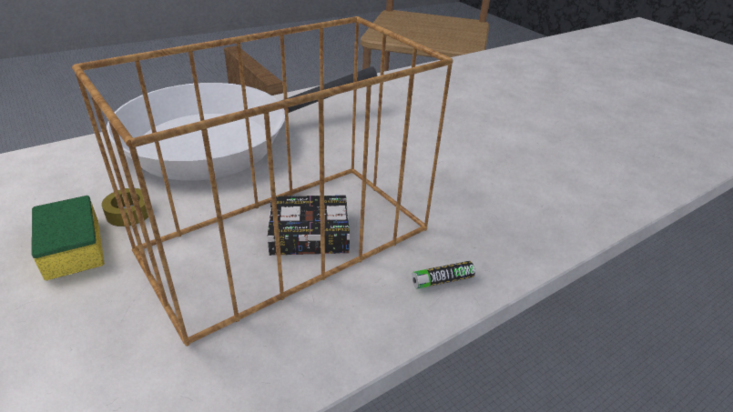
depth of the battery located at (442,274)
a) 98 cm
b) 188 cm
c) 362 cm
d) 51 cm
-> d) 51 cm
Of the two, the box located at (307,225) and the pan located at (221,137), which one is farther back?
a) the pan
b) the box
-> a) the pan
The battery located at (442,274) from the sponge located at (66,237), distance?
a) 19 cm
b) 76 cm
c) 38 cm
-> c) 38 cm
How far off is the point at (154,195) from whoever took this picture?
a) 105 cm
b) 62 cm
-> b) 62 cm
The sponge located at (66,237): less than 36 cm from camera?
a) No
b) Yes
-> a) No
Which is further off, the point at (279,117) or the point at (390,11)?
a) the point at (390,11)
b) the point at (279,117)
-> a) the point at (390,11)
Check whether the distance from the camera to the point at (318,214) exceeds 34 cm.
a) Yes
b) No
-> a) Yes
